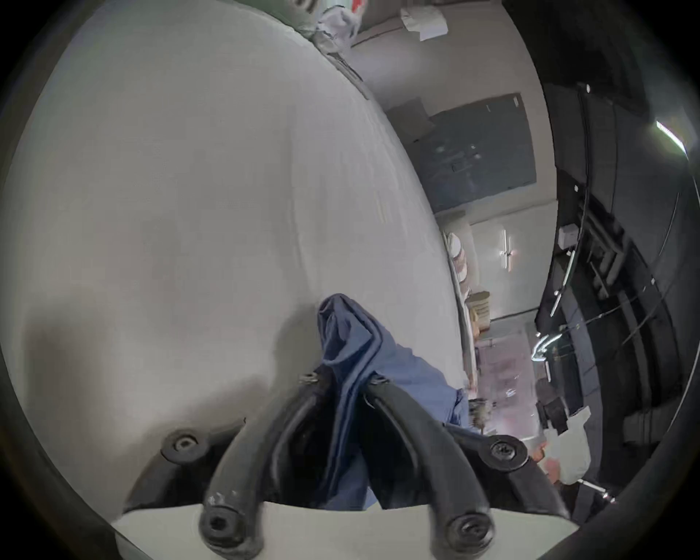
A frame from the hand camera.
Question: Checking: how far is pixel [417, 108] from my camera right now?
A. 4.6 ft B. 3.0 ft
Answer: A

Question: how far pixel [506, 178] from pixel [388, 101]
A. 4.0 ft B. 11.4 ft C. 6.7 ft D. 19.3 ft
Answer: C

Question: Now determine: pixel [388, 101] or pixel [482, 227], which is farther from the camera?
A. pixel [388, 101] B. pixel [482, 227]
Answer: B

